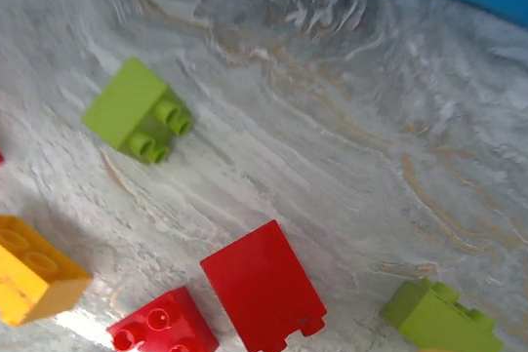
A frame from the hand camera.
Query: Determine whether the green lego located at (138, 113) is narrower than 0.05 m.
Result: yes
